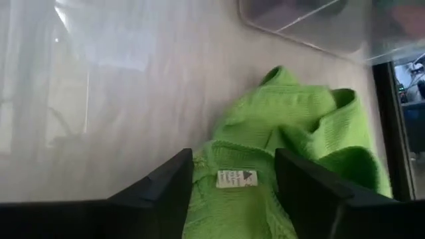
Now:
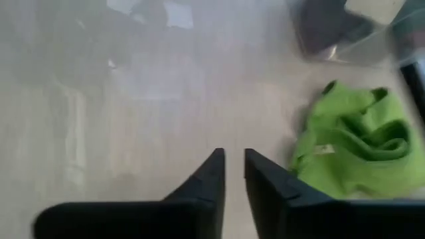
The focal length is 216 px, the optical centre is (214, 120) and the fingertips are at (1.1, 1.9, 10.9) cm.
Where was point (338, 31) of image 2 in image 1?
out of view
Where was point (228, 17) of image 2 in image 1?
out of view
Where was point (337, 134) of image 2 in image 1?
[264, 157]
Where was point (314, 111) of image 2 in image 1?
[232, 111]
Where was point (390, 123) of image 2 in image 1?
[350, 150]
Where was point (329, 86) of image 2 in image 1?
[272, 73]
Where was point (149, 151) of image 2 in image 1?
out of view
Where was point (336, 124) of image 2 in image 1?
[267, 138]
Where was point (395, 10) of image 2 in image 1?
out of view
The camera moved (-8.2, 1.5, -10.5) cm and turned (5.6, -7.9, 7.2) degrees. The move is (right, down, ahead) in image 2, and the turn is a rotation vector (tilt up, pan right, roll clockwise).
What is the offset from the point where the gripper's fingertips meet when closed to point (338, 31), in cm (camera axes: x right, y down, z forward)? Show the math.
Match in image 1: out of view, so can't triangulate
Estimated depth ≈ 24.6 cm
Right of the camera ≈ 14.3 cm
Down from the camera ≈ -10.2 cm
From the fingertips = (right, down, depth) - fingertips = (14.3, -10.2, 24.6) - (1.1, 1.9, 10.9) = (13.2, -12.1, 13.7) cm
Between the fingers? no
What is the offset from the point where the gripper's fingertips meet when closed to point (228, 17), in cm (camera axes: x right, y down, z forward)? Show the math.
Match in image 1: out of view, so can't triangulate
Estimated depth ≈ 27.4 cm
Right of the camera = (x - centre x) * depth / focal length = (228 - 214) * 27.4 / 216 = 1.8 cm
Down from the camera = (y - centre y) * depth / focal length = (17 - 120) * 27.4 / 216 = -13.1 cm
From the fingertips = (right, down, depth) - fingertips = (1.8, -13.1, 27.4) - (1.1, 1.9, 10.9) = (0.7, -15.0, 16.5) cm
Between the fingers? no
